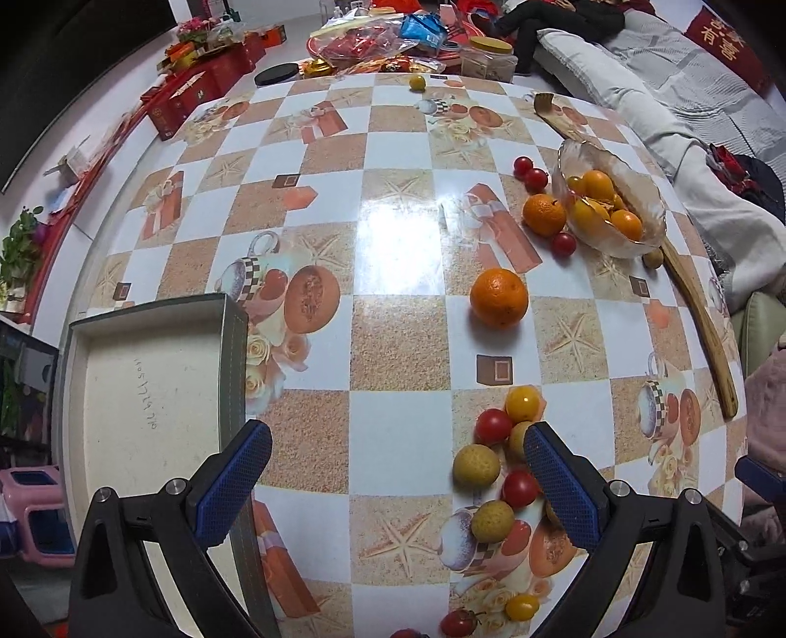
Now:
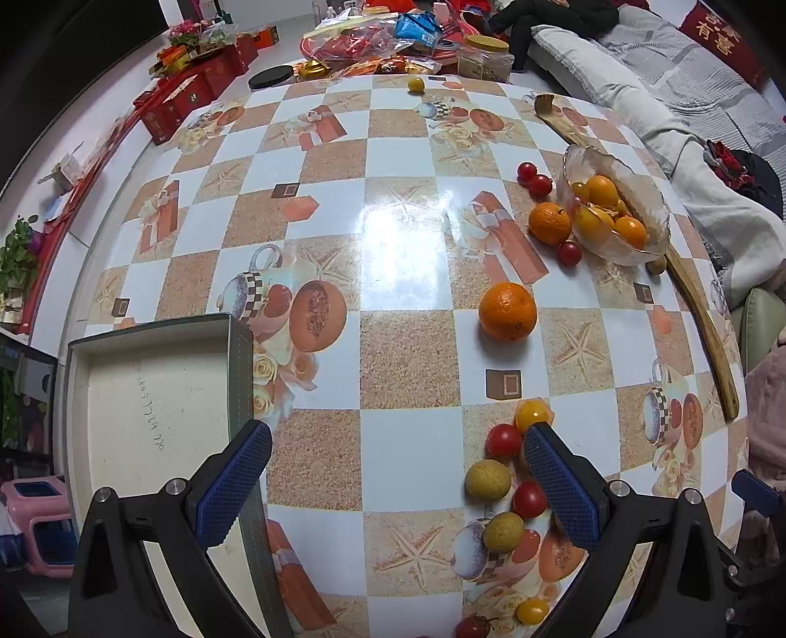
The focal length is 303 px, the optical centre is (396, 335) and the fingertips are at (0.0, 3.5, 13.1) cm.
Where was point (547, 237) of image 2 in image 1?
[542, 228]
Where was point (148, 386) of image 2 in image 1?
[144, 366]
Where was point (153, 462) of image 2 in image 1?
[145, 441]
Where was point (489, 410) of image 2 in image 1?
[479, 395]
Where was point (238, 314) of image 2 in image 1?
[235, 296]
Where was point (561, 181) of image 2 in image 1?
[556, 174]
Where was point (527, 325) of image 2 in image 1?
[517, 310]
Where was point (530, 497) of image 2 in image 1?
[521, 486]
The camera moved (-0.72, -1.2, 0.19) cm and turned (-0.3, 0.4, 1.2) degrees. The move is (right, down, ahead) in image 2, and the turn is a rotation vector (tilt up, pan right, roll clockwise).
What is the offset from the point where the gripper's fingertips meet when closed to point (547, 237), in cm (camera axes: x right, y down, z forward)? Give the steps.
Match in image 1: (542, 228)
Lens distortion: too large to triangulate
Depth by eye: about 21.0 cm
Right of the camera: about 12.0 cm
Down from the camera: about -7.7 cm
Offset = (right, down, depth) - fingertips = (12.0, -7.7, 21.0) - (0.0, 3.5, 13.1) = (12.0, -11.2, 7.9) cm
Between the fingers? no
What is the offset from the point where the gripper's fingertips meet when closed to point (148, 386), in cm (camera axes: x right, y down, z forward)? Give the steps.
Match in image 1: (144, 366)
Lens distortion: too large to triangulate
Depth by eye: about 18.0 cm
Right of the camera: about -19.8 cm
Down from the camera: about 4.1 cm
Offset = (right, down, depth) - fingertips = (-19.8, 4.1, 18.0) - (0.0, 3.5, 13.1) = (-19.8, 0.6, 4.9) cm
Between the fingers? no
